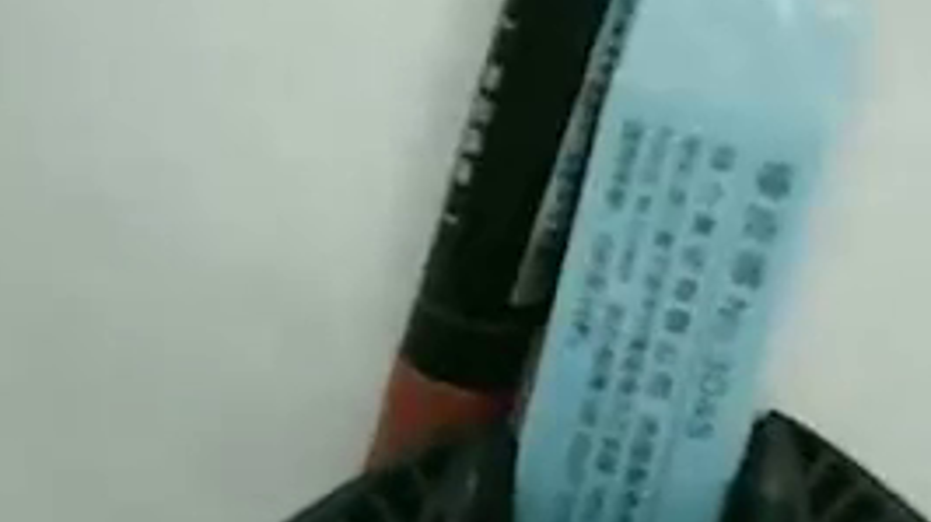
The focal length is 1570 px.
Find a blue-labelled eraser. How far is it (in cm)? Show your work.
Location: (663, 324)
Opposite edges: (547, 324), (759, 387)
Apparent size = sqrt((759 - 547)^2 + (387 - 324)^2) = 221 px
True size ≈ 1.7 cm
Distance = focal length * true size / apparent size = 1570 * 1.7 / 221 = 12.1 cm
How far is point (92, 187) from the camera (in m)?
0.140
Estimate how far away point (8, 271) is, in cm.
14.2
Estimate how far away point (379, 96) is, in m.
0.135
